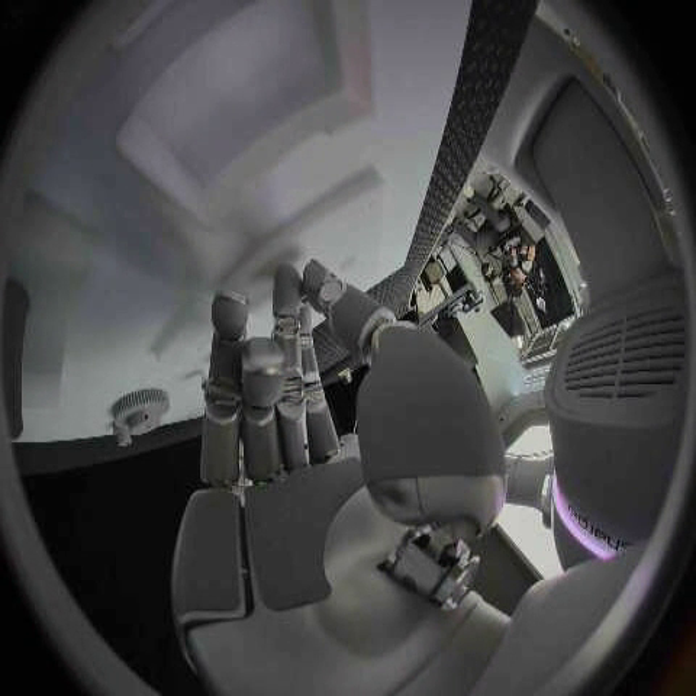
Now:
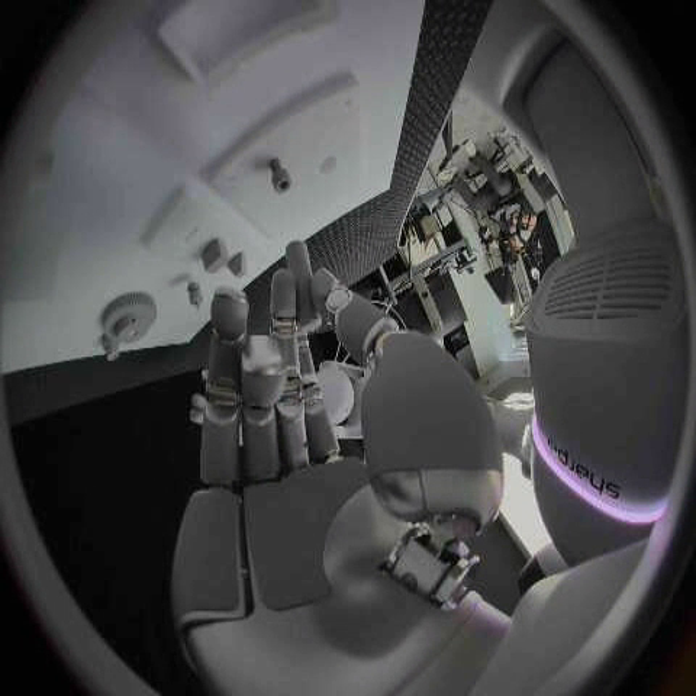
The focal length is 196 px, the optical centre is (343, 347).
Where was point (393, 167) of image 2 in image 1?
[409, 246]
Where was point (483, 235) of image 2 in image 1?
[486, 272]
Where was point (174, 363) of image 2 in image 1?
[186, 433]
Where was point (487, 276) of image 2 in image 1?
[493, 312]
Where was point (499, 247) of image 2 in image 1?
[502, 282]
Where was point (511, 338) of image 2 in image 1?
[521, 371]
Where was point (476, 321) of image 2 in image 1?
[486, 362]
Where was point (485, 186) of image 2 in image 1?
[484, 224]
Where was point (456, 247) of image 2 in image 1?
[462, 291]
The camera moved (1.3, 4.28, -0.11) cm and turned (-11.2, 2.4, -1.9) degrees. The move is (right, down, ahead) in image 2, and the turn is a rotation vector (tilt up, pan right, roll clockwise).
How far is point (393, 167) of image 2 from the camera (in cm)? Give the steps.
Same point in image 1: (409, 246)
Lens distortion: too large to triangulate
Depth by eye ≈ 19.6 cm
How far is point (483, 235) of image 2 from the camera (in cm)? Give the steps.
Same point in image 1: (486, 272)
Lens distortion: too large to triangulate
Depth by eye ≈ 208.0 cm
